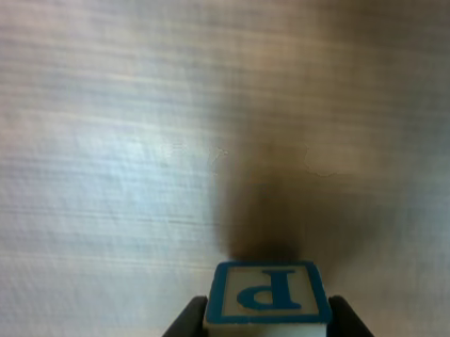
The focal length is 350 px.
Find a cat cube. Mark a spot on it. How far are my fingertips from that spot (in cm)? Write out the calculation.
Where the fingertips would meet: at (268, 315), depth: about 9.5 cm
Cat cube: at (267, 315), depth: about 7.9 cm
Forward = object depth - fingertip depth = 7.9 - 9.5 = -1.6 cm
Right of the fingertips: about 0.0 cm
Down from the fingertips: about -0.6 cm
Straight-line distance = sqrt(forward^2 + right^2 + down^2) = sqrt((-1.6)^2 + 0.0^2 + (-0.6)^2) = 1.7 cm
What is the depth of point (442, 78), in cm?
7.4
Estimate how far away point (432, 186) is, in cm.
9.2
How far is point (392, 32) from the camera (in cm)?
6.9
